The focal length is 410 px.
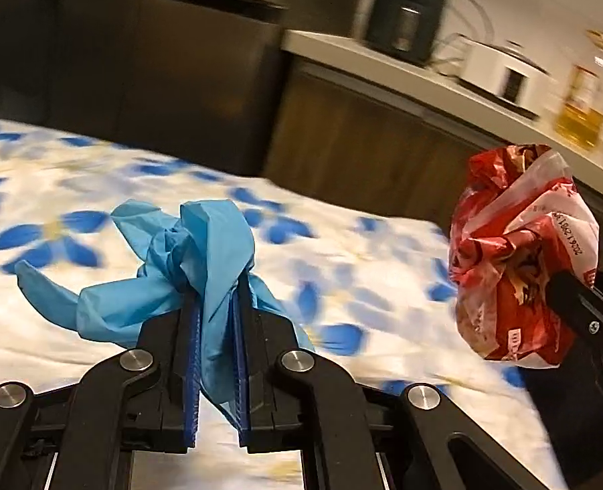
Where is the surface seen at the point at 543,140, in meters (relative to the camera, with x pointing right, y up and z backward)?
(0.521, 0.189, -0.732)

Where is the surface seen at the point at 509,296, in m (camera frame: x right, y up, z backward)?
(0.093, -0.025, -0.163)

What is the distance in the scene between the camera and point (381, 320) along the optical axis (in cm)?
35.3

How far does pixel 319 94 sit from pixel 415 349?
27.70 inches

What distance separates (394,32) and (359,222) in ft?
2.44

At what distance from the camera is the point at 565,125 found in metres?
1.00

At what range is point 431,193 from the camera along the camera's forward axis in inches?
35.16

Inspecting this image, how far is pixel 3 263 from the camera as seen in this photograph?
0.24 metres

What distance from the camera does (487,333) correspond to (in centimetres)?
16.9

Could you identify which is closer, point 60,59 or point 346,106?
point 346,106

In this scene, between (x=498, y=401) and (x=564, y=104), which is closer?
(x=498, y=401)

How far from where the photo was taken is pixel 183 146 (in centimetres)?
92.9

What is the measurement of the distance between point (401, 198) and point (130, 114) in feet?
2.32

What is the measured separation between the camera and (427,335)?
36.8cm

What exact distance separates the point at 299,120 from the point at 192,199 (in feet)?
1.97

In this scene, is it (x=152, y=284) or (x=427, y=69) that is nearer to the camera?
(x=152, y=284)

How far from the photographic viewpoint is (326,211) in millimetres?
517

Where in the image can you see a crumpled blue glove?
[183,272]
